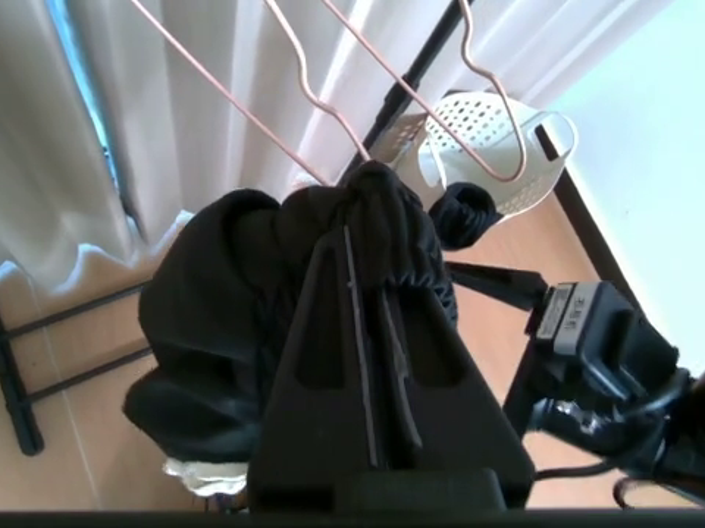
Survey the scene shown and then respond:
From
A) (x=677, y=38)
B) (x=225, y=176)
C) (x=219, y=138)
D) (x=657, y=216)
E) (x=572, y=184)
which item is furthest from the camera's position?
(x=572, y=184)

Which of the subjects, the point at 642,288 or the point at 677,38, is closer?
the point at 677,38

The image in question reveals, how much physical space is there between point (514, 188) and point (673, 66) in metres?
0.499

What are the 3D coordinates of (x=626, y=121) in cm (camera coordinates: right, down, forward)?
(81.7, -43.0, 148.5)

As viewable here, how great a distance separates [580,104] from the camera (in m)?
1.593

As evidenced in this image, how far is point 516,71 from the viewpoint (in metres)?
1.329

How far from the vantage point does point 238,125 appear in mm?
973

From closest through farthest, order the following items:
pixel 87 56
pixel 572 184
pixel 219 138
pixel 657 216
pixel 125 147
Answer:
pixel 87 56 < pixel 125 147 < pixel 219 138 < pixel 657 216 < pixel 572 184

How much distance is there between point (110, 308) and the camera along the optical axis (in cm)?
122.0

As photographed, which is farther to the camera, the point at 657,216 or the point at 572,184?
the point at 572,184

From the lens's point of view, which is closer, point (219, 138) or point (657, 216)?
point (219, 138)

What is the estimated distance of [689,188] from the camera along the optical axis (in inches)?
55.01

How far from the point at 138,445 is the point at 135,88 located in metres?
0.849

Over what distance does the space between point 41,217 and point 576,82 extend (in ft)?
5.130

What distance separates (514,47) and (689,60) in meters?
0.491

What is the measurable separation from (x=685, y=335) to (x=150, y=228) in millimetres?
1605

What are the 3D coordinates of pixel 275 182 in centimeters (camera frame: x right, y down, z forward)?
(-21.3, -22.3, 130.4)

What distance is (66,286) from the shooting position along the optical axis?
1.206 m

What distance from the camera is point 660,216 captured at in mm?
1496

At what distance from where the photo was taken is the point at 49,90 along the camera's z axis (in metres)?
0.623

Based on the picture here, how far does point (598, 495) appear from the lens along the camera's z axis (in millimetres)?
1469

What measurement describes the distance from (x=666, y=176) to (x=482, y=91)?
1.940ft

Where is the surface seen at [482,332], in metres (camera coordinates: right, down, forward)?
(0.399, 0.211, 1.524)
